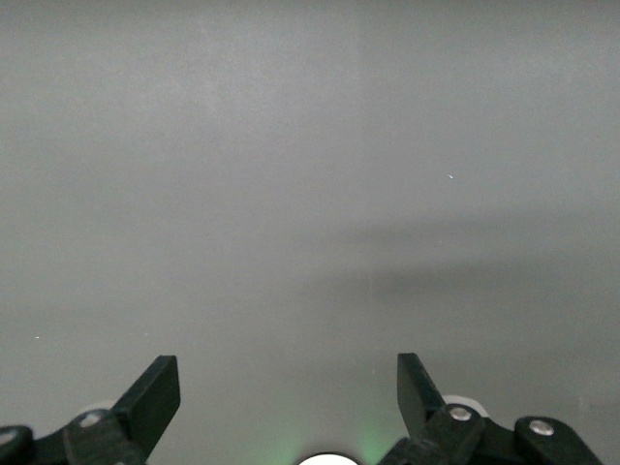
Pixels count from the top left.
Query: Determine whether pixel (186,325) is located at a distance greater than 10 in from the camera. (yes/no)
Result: Yes
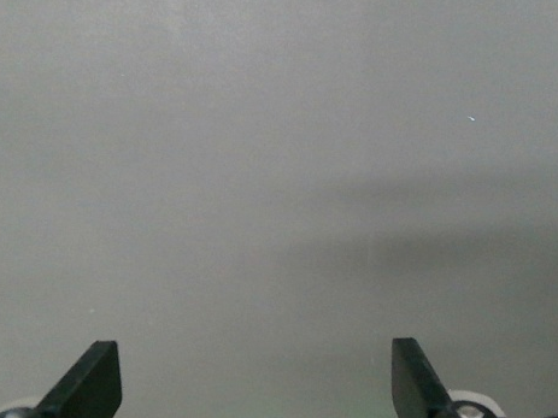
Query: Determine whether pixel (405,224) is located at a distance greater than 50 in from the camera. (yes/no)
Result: No
